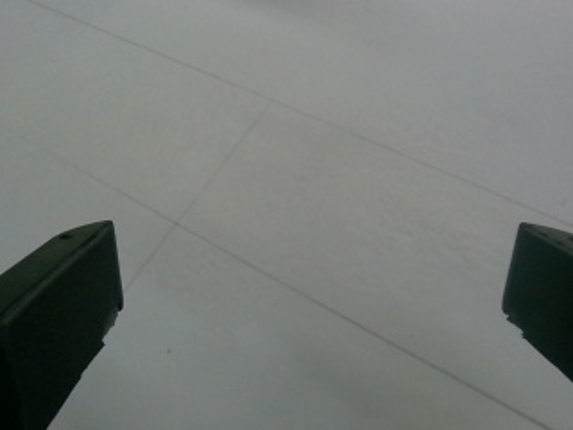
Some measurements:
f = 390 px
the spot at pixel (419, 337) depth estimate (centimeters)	16.7
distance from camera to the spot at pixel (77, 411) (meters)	0.153
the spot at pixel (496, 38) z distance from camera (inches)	9.9
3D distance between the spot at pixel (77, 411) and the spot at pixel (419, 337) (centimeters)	14.3
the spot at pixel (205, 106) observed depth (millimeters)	227
